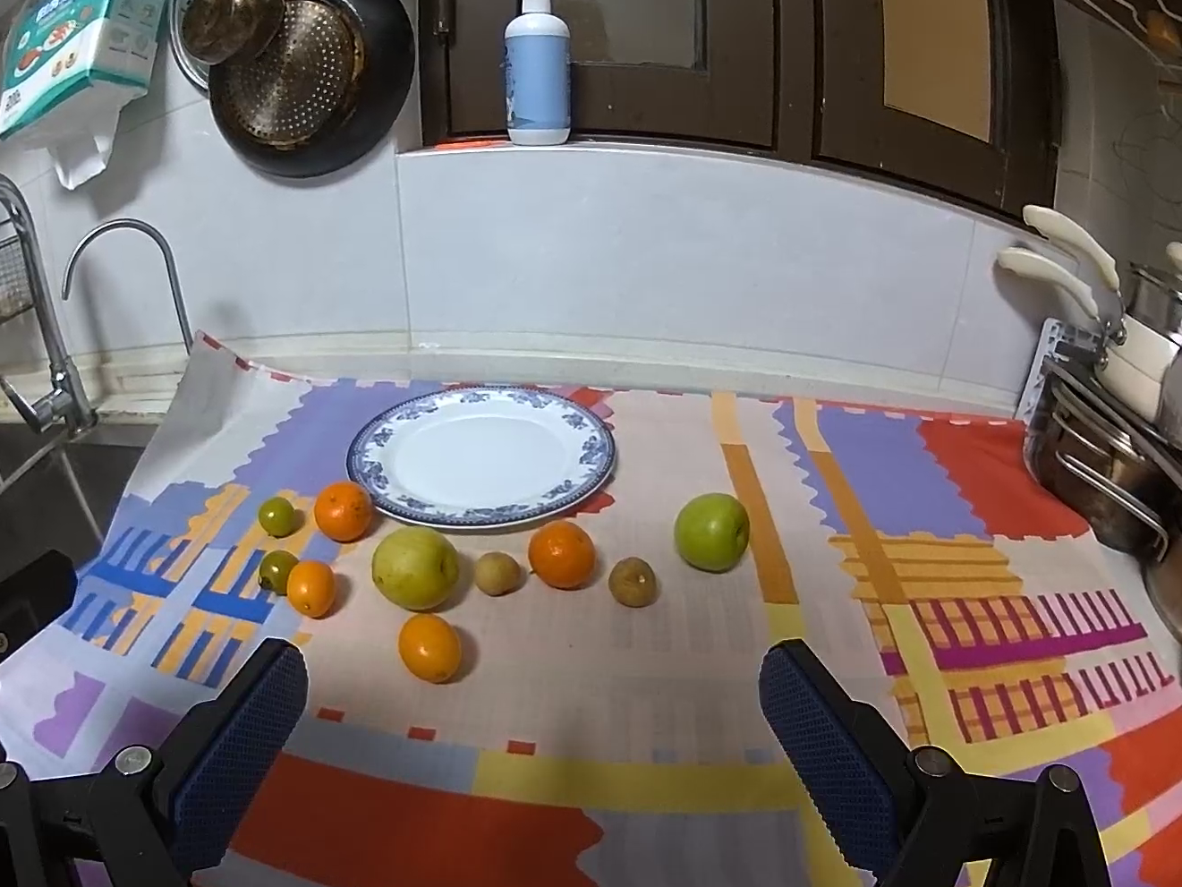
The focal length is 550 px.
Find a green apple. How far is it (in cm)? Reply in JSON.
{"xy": [711, 526], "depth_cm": 32.5}
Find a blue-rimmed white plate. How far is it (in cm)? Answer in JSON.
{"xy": [458, 457], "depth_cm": 45.6}
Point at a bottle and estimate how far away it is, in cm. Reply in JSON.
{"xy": [537, 38], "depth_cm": 37.5}
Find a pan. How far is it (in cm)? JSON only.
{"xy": [303, 110], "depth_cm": 39.0}
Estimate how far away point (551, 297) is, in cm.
51.7
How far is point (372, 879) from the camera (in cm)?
18.3
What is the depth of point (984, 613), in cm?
28.9
